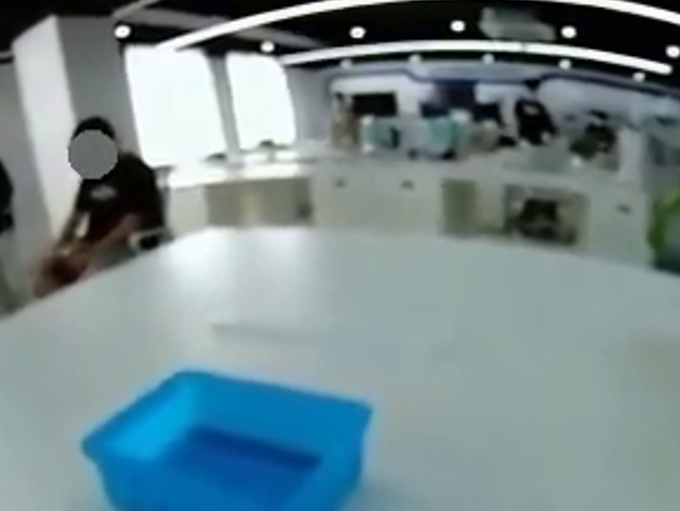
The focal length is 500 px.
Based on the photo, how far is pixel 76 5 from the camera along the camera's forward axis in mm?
2957

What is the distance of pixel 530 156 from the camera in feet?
12.44

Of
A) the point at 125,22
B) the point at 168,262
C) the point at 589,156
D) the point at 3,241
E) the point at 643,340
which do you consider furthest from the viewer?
the point at 589,156

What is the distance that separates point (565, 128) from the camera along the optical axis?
476.4 centimetres

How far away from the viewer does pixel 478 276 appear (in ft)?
2.60

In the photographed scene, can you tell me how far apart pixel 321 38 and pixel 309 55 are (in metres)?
0.26

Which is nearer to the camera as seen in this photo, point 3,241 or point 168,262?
point 168,262

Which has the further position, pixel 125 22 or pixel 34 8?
pixel 125 22

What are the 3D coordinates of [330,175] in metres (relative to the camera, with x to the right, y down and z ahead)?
(-0.036, -0.428, 2.650)

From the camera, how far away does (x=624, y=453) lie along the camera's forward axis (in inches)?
13.63

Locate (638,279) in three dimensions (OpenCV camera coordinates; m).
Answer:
(0.560, -0.004, 0.817)

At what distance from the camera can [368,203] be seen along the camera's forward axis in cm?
260.5

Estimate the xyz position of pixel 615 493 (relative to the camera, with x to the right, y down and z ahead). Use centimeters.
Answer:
(21.5, 15.0, 30.1)

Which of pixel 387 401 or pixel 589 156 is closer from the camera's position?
pixel 387 401

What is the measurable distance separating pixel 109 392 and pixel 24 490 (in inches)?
6.52

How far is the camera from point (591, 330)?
583 millimetres

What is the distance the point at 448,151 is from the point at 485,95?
894mm

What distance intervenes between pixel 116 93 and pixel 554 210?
361.4 cm

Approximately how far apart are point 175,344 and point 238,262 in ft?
1.22

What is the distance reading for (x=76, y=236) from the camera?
2.02 meters

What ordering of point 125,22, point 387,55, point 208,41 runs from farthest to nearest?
point 387,55 → point 208,41 → point 125,22

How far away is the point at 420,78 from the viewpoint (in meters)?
5.22

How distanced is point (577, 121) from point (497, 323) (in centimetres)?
500.6
